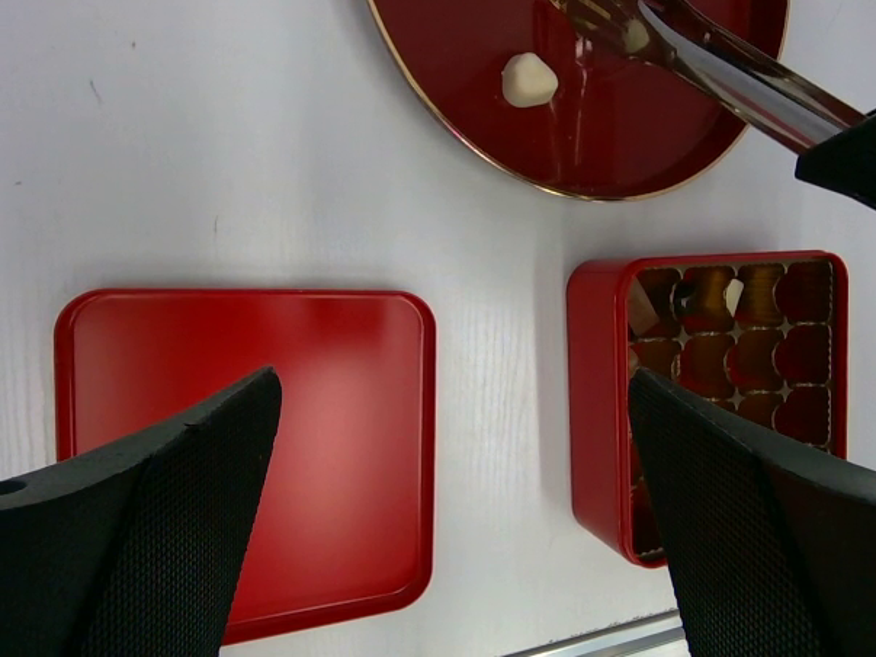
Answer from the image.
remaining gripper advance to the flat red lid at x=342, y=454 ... 2.4 inches
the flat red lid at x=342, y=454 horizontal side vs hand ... left
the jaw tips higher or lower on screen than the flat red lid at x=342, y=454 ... higher
